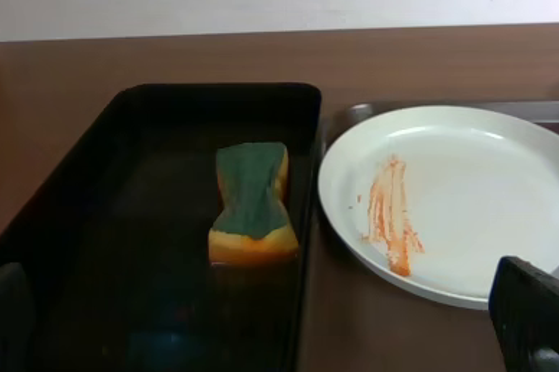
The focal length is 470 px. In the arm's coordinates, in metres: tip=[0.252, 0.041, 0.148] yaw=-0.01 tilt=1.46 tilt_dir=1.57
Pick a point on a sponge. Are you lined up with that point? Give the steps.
Sponge: pixel (252, 235)
Going straight down, the gripper lands: below the picture
Offset right in the picture ≈ -0.020 m
Offset up in the picture ≈ 0.140 m
Picture right, in the arm's axes = (cos(yaw), sin(yaw)) = (cos(-0.01), sin(-0.01)) = (1.000, -0.010)
Picture up, in the arm's axes = (-sin(yaw), cos(yaw)) = (0.010, 1.000)
Move = offset right × picture right + offset up × picture up = -0.020 × (1.000, -0.010) + 0.140 × (0.010, 1.000) = (-0.019, 0.140) m
Goal = tip + move = (0.252, 0.041) + (-0.019, 0.140) = (0.233, 0.181) m
Length of the move = √((-0.019)² + 0.140²) = 0.141 m
Lined up (within 0.02 m)? 0.141 ≥ 0.02, so no
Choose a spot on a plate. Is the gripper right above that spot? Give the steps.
Plate: pixel (457, 189)
Going straight down, the gripper lands: below the picture
Offset right in the picture ≈ 0.122 m
Offset up in the picture ≈ 0.192 m
Picture right, in the arm's axes = (cos(yaw), sin(yaw)) = (cos(-0.01), sin(-0.01)) = (1.000, -0.010)
Picture up, in the arm's axes = (-sin(yaw), cos(yaw)) = (0.010, 1.000)
Move = offset right × picture right + offset up × picture up = 0.122 × (1.000, -0.010) + 0.192 × (0.010, 1.000) = (0.124, 0.191) m
Goal = tip + move = (0.252, 0.041) + (0.124, 0.191) = (0.376, 0.232) m
Length of the move = √(0.124² + 0.191²) = 0.228 m
Lined up (within 0.02 m)? 0.228 ≥ 0.02, so no
